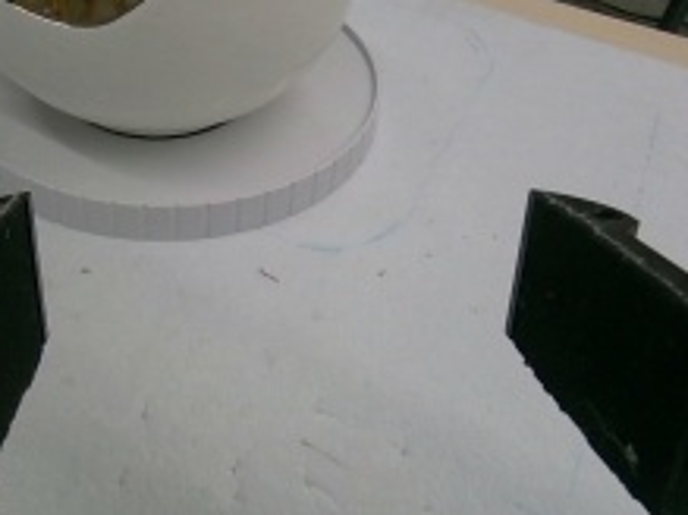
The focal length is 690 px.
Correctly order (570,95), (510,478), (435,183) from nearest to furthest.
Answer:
(510,478), (435,183), (570,95)

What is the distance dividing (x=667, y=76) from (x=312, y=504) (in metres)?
0.27

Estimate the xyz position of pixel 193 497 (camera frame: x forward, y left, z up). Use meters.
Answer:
(0.163, 0.037, -0.059)

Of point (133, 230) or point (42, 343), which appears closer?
point (42, 343)

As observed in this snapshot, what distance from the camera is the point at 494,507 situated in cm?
17.8

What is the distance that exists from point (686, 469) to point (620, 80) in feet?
0.92

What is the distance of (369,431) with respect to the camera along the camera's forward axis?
18.6 centimetres

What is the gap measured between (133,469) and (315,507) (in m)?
0.05

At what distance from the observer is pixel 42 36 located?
17.9 cm

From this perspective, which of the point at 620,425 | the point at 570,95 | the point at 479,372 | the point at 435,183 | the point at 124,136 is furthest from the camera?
the point at 570,95

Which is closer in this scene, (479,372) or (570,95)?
(479,372)

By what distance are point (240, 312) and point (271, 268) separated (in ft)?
0.07

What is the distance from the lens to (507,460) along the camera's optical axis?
0.19 m

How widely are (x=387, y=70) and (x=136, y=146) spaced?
130 millimetres

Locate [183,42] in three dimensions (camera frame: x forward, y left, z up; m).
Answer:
(0.182, 0.044, 0.059)

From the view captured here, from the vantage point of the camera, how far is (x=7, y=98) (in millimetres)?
236

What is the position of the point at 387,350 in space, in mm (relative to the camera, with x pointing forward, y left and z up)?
(205, -12, -27)

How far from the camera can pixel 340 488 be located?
17.3 cm

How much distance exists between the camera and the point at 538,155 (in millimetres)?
286

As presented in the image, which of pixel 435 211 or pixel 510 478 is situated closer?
pixel 510 478

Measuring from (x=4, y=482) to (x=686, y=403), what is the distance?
145mm

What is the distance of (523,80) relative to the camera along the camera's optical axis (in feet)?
1.06

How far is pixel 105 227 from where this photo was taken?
21.5cm
